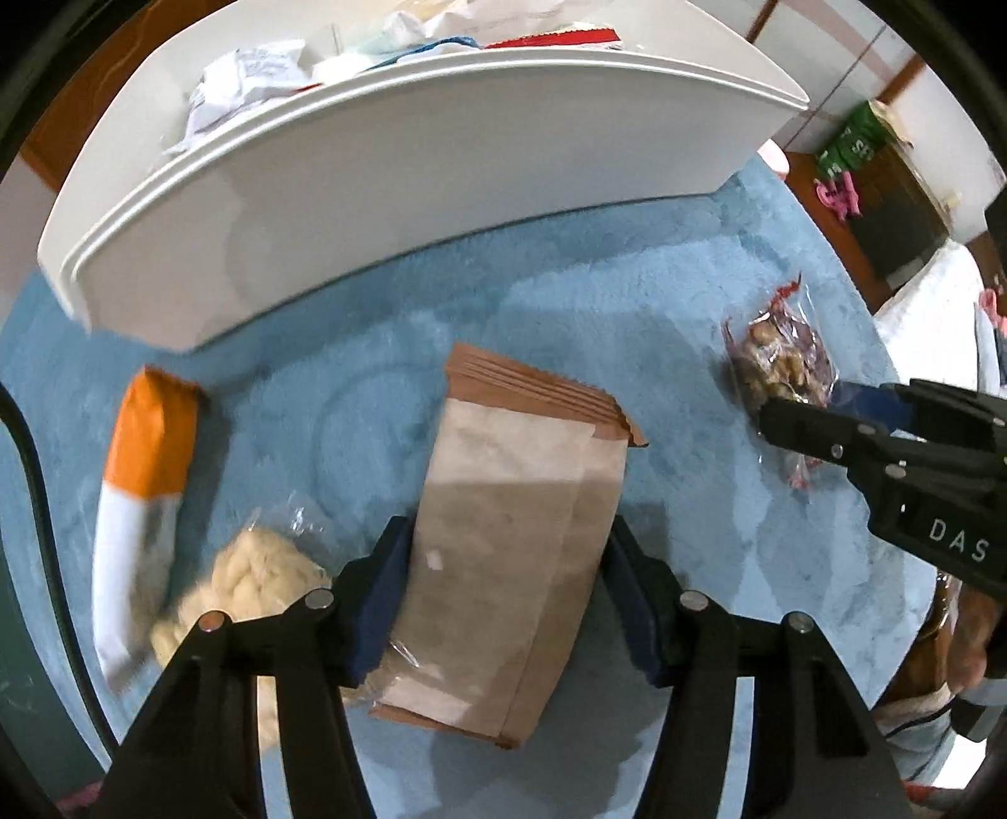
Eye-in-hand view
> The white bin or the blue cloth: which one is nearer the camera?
white bin
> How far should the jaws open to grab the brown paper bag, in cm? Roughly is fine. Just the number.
5
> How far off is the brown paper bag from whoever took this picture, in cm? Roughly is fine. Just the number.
10
